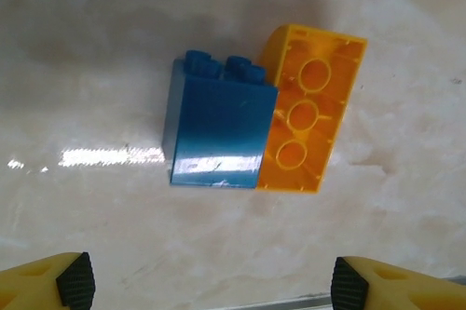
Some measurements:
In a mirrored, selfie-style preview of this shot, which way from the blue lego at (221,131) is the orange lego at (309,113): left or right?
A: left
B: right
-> A
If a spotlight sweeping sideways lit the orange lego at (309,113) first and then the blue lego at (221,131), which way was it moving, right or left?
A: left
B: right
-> A
